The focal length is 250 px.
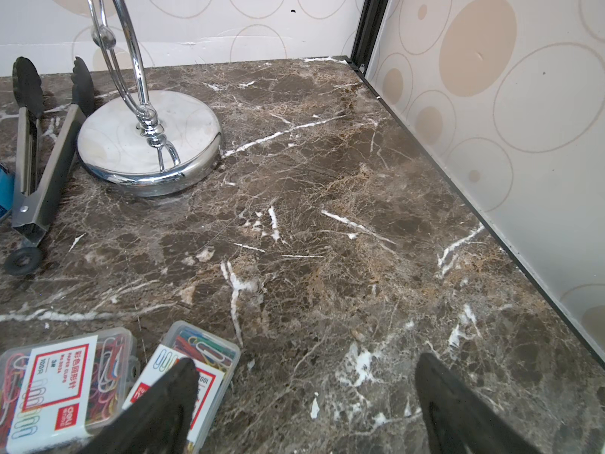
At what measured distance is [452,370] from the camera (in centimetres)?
20.9

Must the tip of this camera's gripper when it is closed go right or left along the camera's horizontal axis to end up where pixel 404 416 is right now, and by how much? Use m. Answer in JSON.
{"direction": "right", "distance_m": 0.074}

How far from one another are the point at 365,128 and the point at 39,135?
38.8cm

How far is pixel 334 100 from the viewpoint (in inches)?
15.46

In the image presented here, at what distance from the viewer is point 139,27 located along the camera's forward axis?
375 mm

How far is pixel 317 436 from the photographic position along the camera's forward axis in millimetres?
176

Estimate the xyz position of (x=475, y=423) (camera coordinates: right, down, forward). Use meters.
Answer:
(0.043, 0.045, 0.063)

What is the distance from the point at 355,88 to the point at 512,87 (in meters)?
0.212

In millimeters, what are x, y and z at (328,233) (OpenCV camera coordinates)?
(27, 6, 264)

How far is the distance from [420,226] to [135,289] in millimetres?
284

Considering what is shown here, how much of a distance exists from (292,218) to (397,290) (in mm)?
123

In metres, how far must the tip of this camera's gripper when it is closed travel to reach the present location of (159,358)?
0.122

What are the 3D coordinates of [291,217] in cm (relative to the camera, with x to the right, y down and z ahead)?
(-1.1, -0.9, 26.8)

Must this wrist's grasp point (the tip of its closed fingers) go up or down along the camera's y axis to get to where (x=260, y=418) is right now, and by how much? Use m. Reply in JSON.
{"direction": "down", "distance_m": 0.073}

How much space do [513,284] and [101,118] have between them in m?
0.467

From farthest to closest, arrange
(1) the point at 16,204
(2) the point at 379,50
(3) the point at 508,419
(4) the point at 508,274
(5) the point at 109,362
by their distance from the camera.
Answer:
1. (2) the point at 379,50
2. (4) the point at 508,274
3. (1) the point at 16,204
4. (3) the point at 508,419
5. (5) the point at 109,362

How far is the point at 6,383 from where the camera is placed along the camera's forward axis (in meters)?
0.153

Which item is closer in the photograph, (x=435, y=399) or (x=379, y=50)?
(x=435, y=399)

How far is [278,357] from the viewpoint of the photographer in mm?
198

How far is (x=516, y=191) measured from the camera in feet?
1.074

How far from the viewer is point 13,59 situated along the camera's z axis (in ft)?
1.139

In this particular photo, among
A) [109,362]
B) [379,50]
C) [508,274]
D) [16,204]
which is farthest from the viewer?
[379,50]

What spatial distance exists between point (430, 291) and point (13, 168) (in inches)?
16.70

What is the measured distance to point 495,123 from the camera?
1.088 feet

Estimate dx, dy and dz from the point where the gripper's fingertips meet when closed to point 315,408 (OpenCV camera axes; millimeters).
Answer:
(7, 72, 88)

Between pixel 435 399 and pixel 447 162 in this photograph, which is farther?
pixel 447 162

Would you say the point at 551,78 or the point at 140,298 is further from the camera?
the point at 551,78
